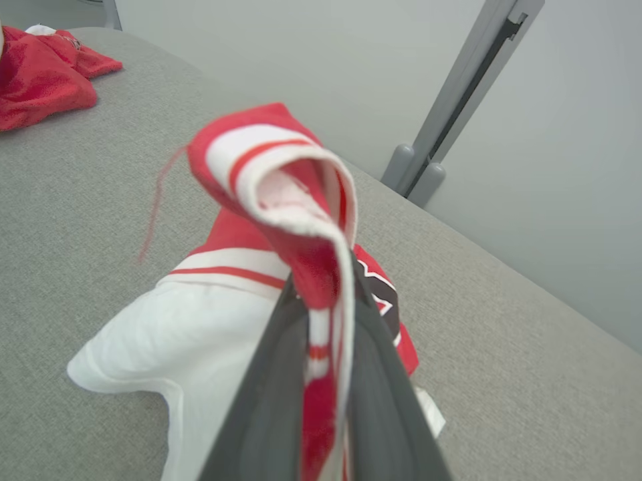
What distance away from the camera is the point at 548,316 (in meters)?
0.318

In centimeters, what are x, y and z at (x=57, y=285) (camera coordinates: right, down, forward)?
(-18.6, 3.2, 23.1)

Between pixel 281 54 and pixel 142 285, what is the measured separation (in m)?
0.610

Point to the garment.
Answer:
(183, 341)

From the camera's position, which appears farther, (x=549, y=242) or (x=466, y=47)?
(x=549, y=242)

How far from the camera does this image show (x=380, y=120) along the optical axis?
62.9 centimetres

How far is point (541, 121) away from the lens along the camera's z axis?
472 mm

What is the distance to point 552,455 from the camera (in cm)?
22.7

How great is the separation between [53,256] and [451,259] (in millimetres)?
342

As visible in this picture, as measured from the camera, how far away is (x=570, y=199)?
0.509 metres

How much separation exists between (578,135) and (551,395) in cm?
38.7

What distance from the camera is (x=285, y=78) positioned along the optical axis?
710 millimetres

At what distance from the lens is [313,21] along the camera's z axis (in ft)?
1.940

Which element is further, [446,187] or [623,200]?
[446,187]

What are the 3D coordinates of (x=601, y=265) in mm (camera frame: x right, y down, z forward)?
(481, 43, 536)

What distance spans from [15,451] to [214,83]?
0.427 meters

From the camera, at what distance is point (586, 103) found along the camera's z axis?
42.5 centimetres

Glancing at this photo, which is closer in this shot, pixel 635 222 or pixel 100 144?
pixel 100 144
